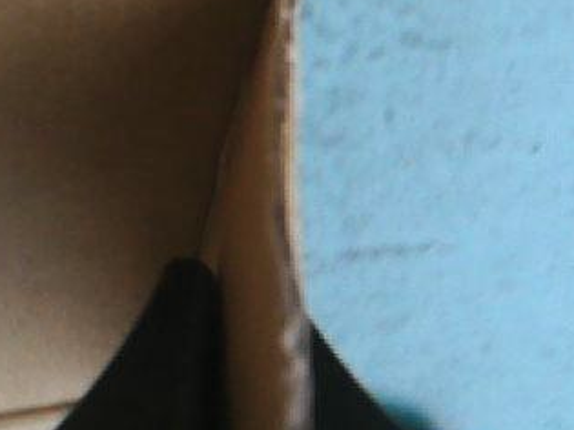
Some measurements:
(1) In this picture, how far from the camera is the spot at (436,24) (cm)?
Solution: 20.9 cm
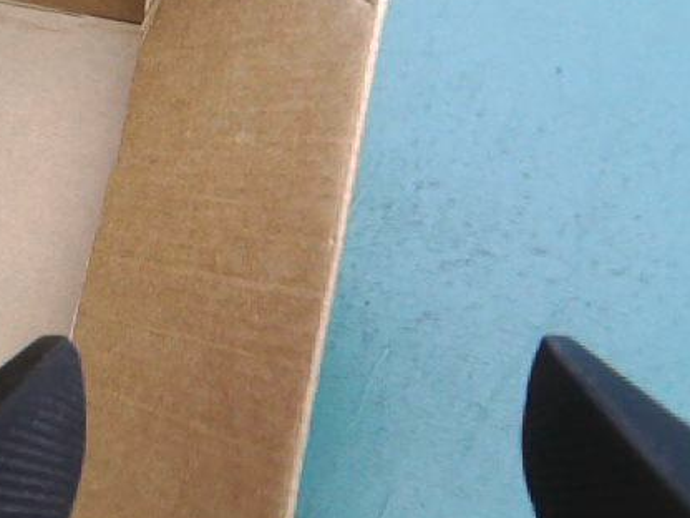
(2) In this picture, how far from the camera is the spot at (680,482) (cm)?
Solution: 8.6 cm
